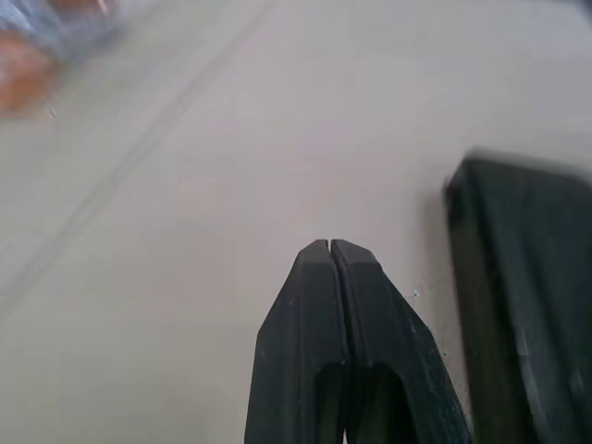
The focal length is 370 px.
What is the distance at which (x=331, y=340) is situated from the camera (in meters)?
0.06

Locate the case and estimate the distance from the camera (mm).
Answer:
(522, 296), 145 mm

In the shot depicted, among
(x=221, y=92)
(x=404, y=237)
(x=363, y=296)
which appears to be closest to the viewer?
(x=363, y=296)

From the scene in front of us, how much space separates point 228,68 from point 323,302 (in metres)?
0.25

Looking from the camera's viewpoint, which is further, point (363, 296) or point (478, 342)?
point (478, 342)

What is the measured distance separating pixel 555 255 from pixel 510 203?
0.107ft

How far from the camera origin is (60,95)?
0.23 m

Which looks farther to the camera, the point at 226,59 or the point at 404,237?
the point at 226,59

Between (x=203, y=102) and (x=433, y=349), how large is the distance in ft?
0.74

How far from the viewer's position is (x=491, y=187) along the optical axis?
186 millimetres

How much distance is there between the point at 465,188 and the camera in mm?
191

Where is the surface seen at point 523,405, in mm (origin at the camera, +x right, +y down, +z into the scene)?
(76, 61, 121)

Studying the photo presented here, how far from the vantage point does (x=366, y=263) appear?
7.6cm

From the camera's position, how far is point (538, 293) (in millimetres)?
147

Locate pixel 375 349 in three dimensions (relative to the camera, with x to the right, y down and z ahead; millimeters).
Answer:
(13, 20, 59)

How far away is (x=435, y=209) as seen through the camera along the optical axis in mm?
198

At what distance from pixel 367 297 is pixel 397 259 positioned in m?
0.11

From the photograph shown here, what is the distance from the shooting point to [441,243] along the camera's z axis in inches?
7.26
